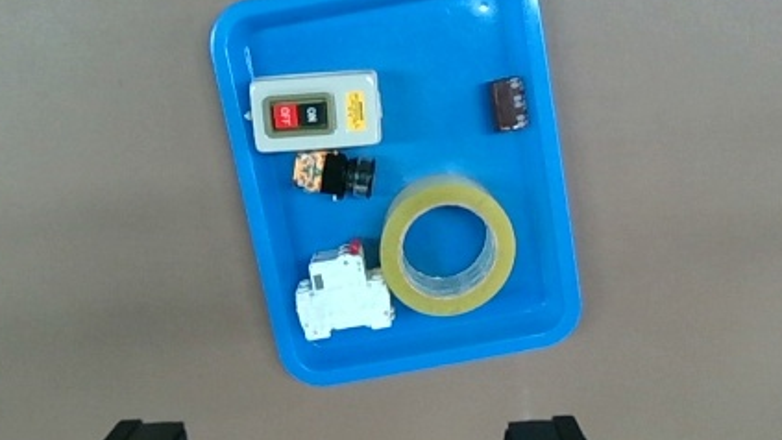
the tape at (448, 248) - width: 4.3 in
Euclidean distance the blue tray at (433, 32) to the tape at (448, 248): 7.4 in
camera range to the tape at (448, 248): 25.0 in
